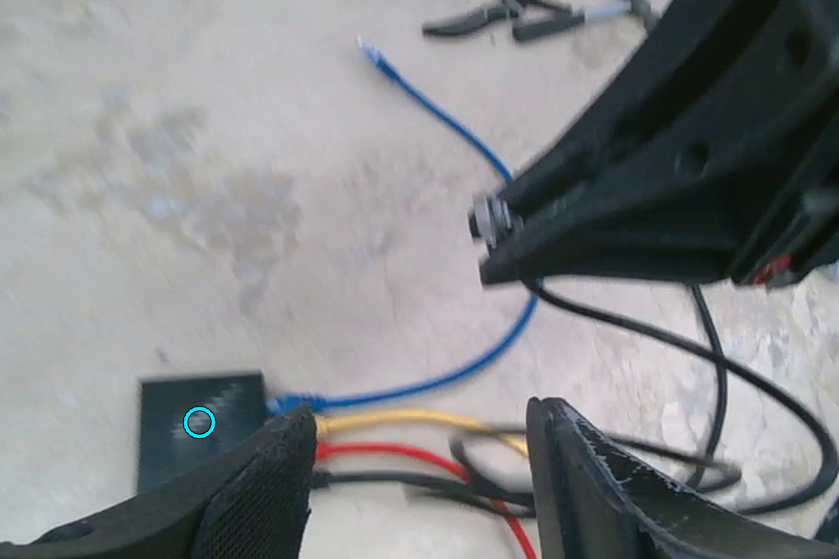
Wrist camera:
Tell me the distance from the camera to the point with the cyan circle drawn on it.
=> 33.3 centimetres
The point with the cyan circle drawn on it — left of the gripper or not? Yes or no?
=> Yes
